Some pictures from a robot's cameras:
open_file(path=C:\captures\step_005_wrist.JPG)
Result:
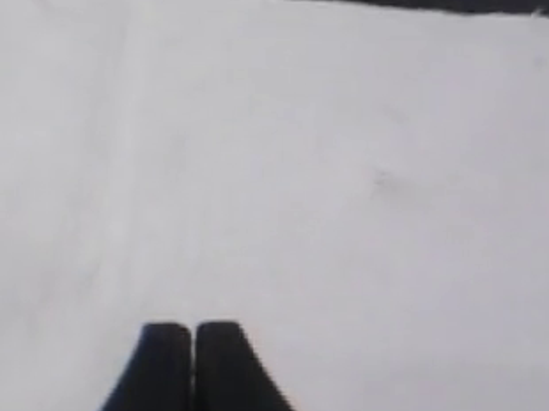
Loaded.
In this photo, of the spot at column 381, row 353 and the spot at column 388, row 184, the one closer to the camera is the spot at column 381, row 353.
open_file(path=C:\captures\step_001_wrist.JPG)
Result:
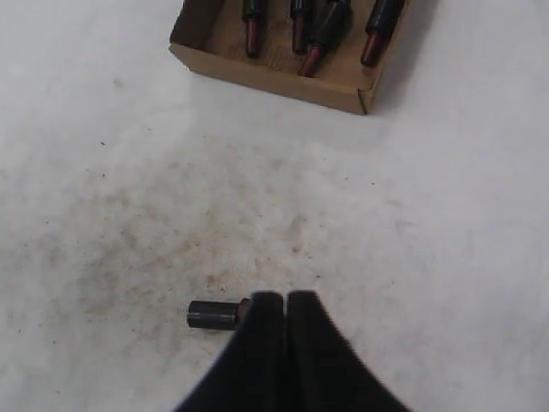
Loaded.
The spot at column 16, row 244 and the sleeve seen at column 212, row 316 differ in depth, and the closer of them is the sleeve seen at column 212, row 316.
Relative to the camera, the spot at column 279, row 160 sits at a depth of 16.2 inches.
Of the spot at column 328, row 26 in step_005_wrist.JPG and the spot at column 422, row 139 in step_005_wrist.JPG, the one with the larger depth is the spot at column 328, row 26 in step_005_wrist.JPG.
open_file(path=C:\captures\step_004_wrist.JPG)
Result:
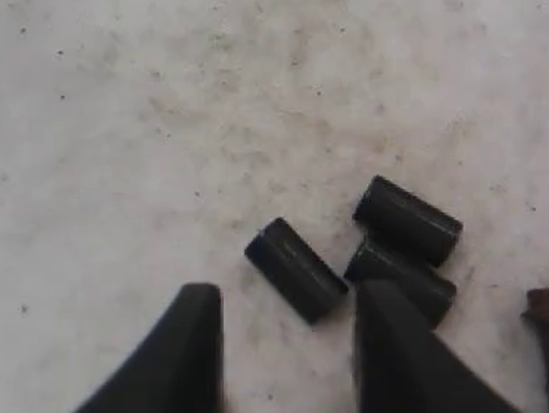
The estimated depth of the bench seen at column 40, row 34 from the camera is 10.6 inches.
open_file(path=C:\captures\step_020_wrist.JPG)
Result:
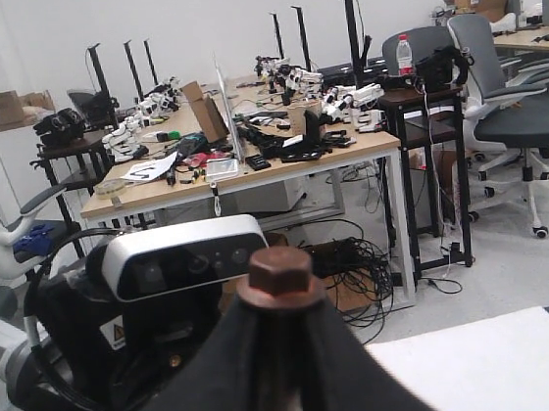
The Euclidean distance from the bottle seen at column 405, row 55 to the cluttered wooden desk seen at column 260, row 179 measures 37.4 inches.
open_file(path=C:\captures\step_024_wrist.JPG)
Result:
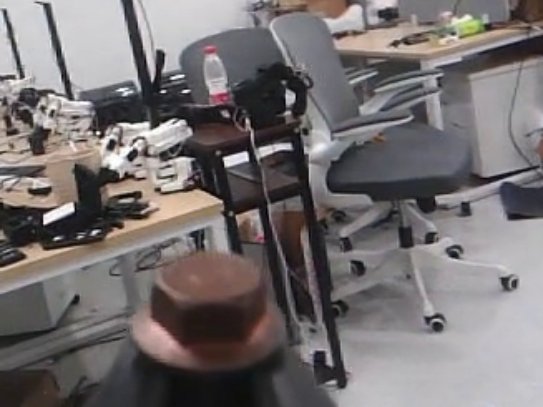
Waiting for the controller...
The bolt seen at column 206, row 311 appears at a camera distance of 4.0 inches.
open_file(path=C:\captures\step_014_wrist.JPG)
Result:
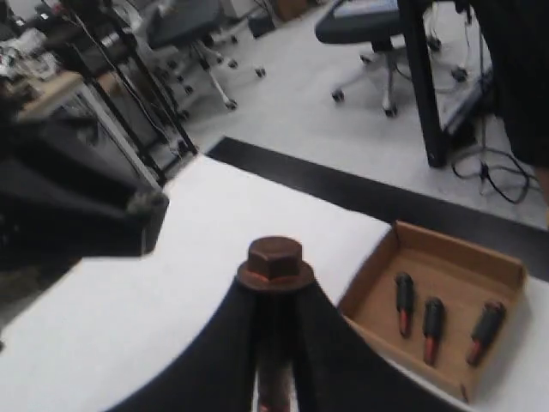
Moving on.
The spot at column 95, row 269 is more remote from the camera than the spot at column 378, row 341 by 13.4 inches.
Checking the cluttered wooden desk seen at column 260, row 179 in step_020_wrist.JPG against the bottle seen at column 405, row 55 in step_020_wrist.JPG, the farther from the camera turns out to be the bottle.
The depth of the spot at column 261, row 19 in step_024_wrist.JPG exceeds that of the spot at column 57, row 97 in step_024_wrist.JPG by 65.2 inches.
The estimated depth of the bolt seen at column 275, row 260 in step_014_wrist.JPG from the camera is 3.9 inches.
